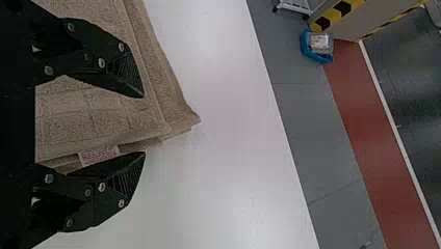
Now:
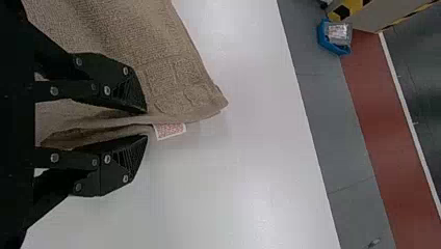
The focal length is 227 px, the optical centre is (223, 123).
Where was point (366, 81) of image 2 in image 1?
[349, 87]
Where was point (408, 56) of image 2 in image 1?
[387, 62]
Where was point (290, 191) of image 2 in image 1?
[265, 198]
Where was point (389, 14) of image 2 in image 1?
[366, 23]
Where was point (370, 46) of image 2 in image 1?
[351, 54]
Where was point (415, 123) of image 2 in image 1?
[398, 127]
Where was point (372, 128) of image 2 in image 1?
[358, 132]
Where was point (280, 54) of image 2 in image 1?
[253, 71]
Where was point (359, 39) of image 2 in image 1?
[340, 48]
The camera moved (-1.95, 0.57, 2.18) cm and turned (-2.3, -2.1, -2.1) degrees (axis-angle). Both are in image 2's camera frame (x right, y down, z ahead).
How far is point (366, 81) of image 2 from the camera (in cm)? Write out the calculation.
Match in image 1: (349, 87)
Lens distortion: small
Without the rotation = (349, 87) rotated by (2.3, 2.1, 2.1) degrees = (362, 82)
Disparity in x = 362 − 366 = -4 px, too small to triangulate
Depth ≈ 205.6 cm
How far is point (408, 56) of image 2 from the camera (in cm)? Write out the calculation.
Match in image 1: (387, 62)
Lens distortion: small
Without the rotation = (387, 62) rotated by (2.3, 2.1, 2.1) degrees = (404, 57)
Disparity in x = 404 − 408 = -4 px, too small to triangulate
Depth ≈ 268.9 cm
